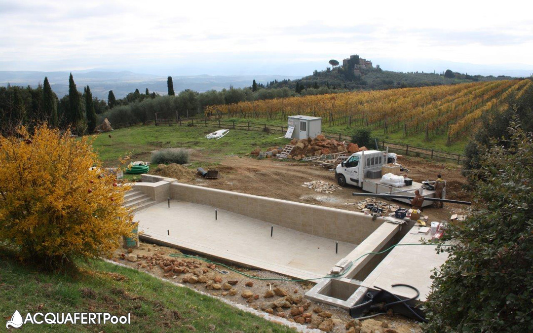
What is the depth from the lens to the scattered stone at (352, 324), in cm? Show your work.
Edges: (345, 326), (361, 323)
Physical size across the view ≈ 33.5 cm
Size in pixels = √((361 - 345)² + (326 - 323)²) = 16 px
Focal length ≈ 410 px
Depth = focal length × physical size / size in pixels = 410 × 33.5 / 16 = 858.4 cm
